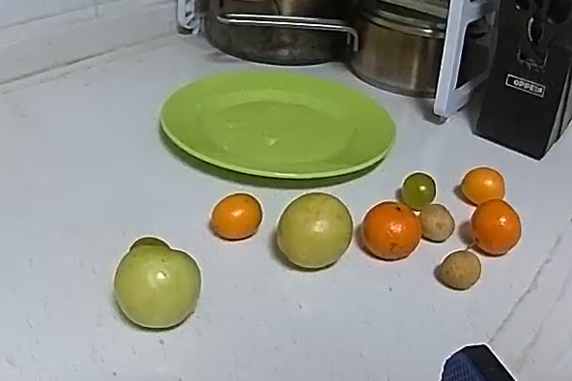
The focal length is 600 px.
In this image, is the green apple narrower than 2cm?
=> No.
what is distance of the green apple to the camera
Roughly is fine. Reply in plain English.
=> The depth of the green apple is 33cm.
